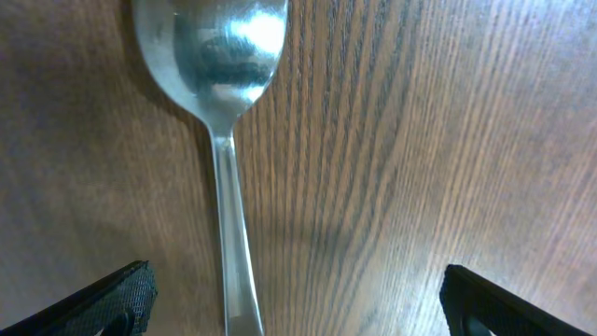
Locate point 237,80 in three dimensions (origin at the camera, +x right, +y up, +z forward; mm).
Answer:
(-18, 26, 93)

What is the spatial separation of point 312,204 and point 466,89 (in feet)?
0.228

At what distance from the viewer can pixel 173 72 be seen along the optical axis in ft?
0.295

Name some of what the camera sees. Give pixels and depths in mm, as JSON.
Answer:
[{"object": "steel spoon", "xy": [222, 140], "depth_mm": 107}]

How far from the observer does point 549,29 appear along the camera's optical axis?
95 mm

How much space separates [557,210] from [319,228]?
99 millimetres

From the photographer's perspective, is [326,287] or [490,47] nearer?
[490,47]

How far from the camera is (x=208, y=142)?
11.0 centimetres

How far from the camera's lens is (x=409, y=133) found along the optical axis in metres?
0.110

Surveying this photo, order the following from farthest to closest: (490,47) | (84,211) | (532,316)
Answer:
1. (84,211)
2. (490,47)
3. (532,316)

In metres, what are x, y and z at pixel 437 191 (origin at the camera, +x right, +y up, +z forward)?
(0.057, -0.010, 0.120)

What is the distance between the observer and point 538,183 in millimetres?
119

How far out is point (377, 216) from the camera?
4.92 inches

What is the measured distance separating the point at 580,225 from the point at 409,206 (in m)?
0.076

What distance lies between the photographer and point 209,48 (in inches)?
3.47

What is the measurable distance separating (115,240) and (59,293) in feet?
0.154

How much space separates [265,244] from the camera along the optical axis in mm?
131
